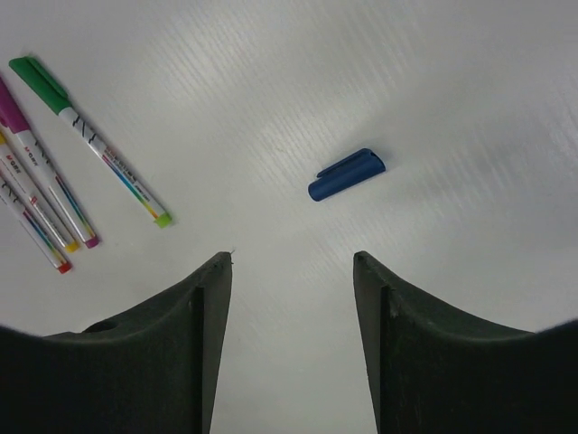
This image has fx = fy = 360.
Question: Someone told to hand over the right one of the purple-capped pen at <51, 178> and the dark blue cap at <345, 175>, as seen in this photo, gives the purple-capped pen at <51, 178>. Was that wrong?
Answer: yes

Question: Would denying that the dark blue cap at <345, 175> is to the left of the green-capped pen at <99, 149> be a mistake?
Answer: no

